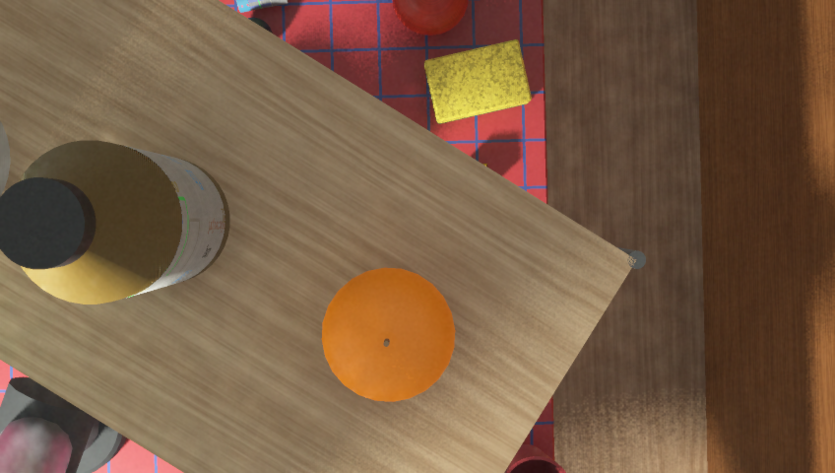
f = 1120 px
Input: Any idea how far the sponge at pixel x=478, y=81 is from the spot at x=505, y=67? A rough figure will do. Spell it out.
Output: three centimetres
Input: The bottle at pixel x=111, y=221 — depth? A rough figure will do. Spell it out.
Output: thirty-nine centimetres
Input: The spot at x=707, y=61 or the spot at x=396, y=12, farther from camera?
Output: the spot at x=707, y=61
